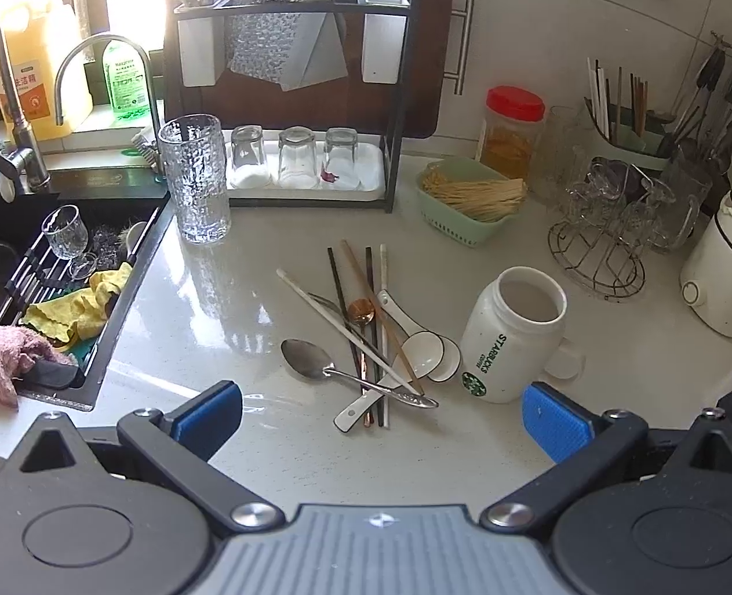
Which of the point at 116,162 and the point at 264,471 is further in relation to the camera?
the point at 116,162

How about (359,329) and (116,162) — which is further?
(116,162)

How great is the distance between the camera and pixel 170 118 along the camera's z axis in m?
0.499

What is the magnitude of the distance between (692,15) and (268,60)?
71.1 cm

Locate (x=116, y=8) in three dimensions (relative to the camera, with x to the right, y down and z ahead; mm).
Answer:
(-497, -557, 603)

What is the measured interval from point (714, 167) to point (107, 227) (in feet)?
3.576

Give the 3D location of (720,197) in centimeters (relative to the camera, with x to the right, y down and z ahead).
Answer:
(62.2, -17.2, 56.2)

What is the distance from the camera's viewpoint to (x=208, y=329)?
470 millimetres

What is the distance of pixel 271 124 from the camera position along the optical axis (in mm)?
607

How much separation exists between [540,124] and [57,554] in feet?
2.297

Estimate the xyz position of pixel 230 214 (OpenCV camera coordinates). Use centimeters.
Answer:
(-19.7, -11.9, 60.4)

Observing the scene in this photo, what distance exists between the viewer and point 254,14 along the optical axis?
413mm

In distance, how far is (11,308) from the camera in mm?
509

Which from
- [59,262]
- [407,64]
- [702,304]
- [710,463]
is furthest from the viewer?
[59,262]

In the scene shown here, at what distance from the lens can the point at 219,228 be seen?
55.9 centimetres

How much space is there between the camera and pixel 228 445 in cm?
38.4

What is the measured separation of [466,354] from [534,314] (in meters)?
0.077

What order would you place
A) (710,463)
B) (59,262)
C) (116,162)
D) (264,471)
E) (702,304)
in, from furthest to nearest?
(116,162), (59,262), (702,304), (264,471), (710,463)

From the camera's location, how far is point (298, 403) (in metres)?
0.420

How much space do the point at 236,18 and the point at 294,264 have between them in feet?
1.039

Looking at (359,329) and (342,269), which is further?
(342,269)

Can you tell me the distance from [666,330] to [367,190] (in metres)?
0.485

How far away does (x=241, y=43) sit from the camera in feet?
1.454
